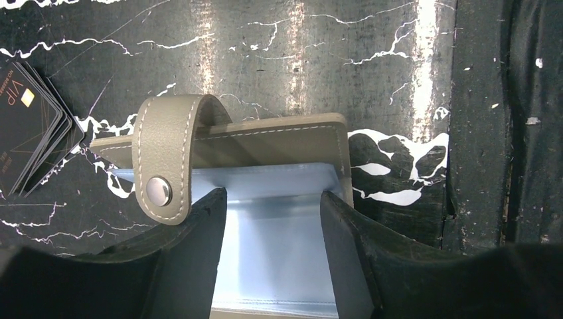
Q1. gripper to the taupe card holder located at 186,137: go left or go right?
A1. left

